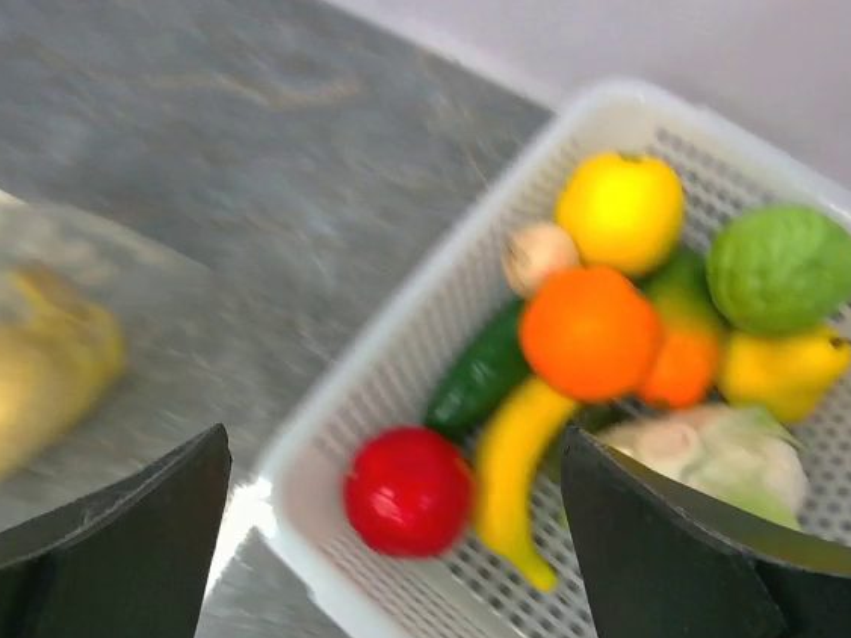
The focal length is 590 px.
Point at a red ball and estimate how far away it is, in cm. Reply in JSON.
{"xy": [407, 492], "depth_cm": 31.2}
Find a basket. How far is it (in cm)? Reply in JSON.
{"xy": [374, 603], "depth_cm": 27.9}
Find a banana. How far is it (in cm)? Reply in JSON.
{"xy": [517, 460], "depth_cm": 35.5}
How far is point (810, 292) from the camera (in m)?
0.308
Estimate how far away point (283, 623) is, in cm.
36.8
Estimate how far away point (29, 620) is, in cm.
6.8
